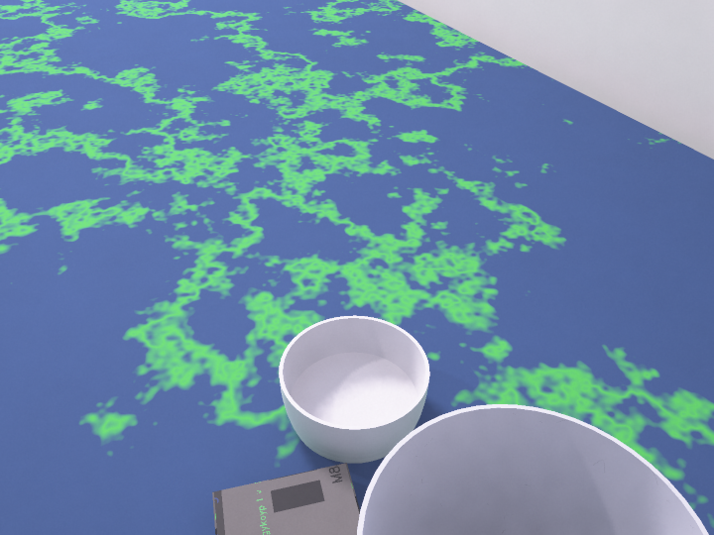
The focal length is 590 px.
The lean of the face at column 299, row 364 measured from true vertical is 8 degrees.
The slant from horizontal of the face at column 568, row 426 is 89 degrees.
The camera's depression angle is 38 degrees.
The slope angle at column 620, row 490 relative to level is 90 degrees.
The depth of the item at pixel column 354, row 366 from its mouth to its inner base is 1 inch.
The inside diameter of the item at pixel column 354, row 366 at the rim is 3 inches.
